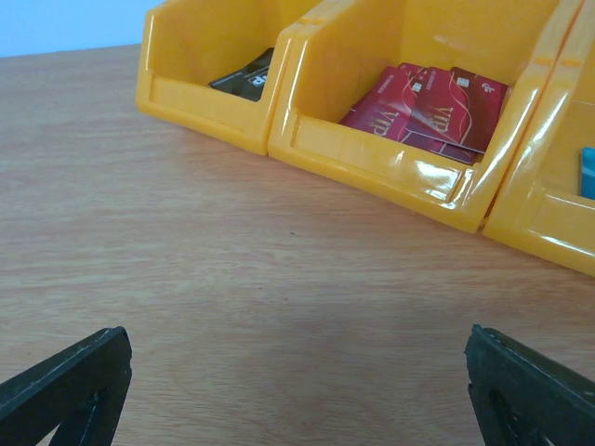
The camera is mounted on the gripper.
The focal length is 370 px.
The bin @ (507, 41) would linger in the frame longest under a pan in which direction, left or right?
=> Right
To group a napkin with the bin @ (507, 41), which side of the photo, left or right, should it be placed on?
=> Right
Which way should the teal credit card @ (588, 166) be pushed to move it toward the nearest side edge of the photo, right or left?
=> Right
